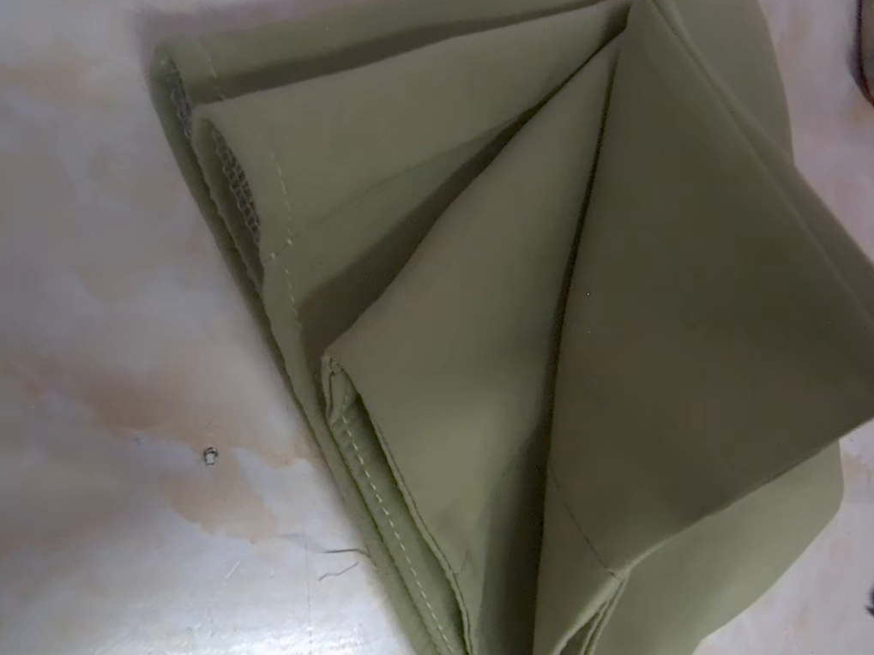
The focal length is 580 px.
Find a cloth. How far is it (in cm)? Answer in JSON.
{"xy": [586, 327], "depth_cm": 14.9}
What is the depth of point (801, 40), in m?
0.27
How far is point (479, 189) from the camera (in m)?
0.14
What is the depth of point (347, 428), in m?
0.13
